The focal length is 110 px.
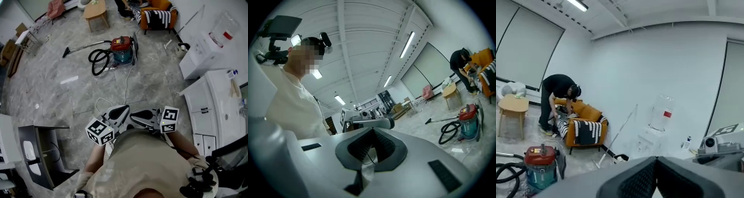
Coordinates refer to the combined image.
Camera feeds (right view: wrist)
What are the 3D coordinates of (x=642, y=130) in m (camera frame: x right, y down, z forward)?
(0.258, 0.377, 1.222)

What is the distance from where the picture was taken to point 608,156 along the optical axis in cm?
187.6

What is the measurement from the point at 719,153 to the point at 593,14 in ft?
11.927

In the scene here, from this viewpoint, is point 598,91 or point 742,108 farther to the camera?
point 598,91

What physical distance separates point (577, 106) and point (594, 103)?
39.1 cm

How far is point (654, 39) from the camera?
1.843 metres

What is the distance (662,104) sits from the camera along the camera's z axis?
118.0cm

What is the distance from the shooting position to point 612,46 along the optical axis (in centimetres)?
281.5

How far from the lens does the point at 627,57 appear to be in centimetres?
221.8

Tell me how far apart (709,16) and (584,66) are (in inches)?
145.47

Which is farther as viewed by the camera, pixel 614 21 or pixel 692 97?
pixel 614 21

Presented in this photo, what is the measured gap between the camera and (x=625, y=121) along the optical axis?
1.692 metres

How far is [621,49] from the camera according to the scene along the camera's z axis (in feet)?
8.110

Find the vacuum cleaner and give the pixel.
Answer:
[541,165]

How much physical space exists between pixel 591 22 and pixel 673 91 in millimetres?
3318

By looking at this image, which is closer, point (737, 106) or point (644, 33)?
point (737, 106)

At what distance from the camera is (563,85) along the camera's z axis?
1868 millimetres

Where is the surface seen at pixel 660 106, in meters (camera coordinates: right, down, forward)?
(0.470, 0.095, 1.197)
